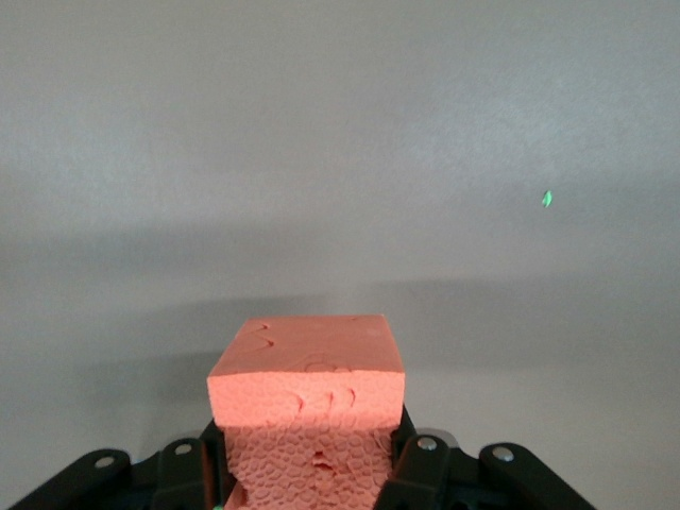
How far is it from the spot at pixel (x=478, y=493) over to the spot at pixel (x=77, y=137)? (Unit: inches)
roughly 11.4in
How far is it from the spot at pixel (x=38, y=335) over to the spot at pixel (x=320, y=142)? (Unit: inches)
roughly 9.2in
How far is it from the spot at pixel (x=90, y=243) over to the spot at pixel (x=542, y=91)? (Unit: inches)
roughly 12.0in
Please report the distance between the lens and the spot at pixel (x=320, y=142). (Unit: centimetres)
roughly 25.8cm
